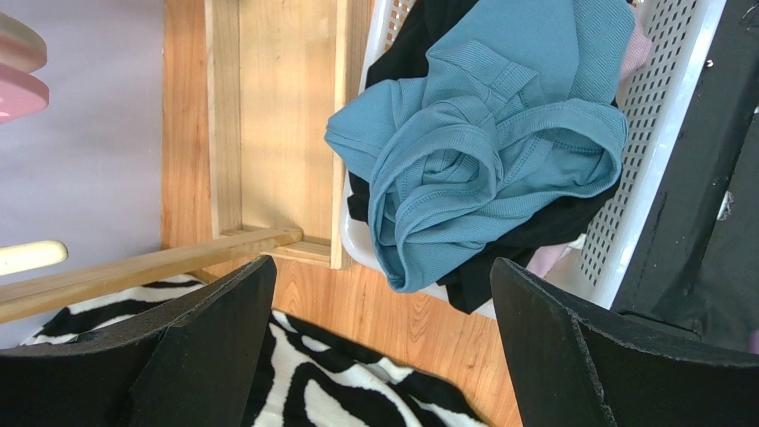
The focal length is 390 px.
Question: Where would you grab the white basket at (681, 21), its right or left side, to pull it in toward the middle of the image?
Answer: left

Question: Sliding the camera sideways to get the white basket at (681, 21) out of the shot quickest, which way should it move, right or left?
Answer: left

